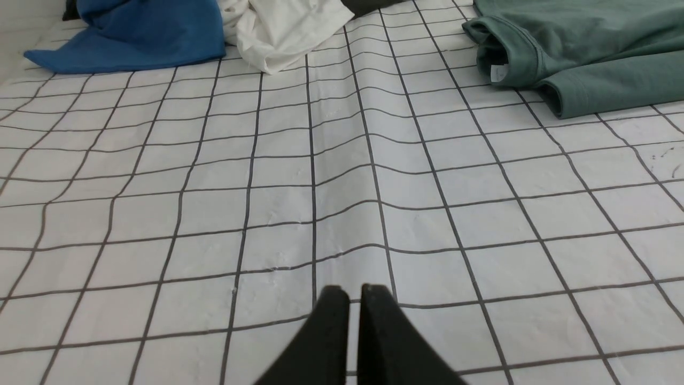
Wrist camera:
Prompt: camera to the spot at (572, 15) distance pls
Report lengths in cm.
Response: Roughly 44.2 centimetres from the viewpoint.

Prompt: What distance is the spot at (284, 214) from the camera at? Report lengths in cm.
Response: Maybe 33.7 centimetres.

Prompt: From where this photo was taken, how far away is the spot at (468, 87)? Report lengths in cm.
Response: 44.4 centimetres.

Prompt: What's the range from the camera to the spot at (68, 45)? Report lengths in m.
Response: I'd estimate 0.593 metres.

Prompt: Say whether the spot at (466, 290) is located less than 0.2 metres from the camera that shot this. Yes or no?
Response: no

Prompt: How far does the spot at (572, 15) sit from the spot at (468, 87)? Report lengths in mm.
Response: Estimated: 114 millimetres.

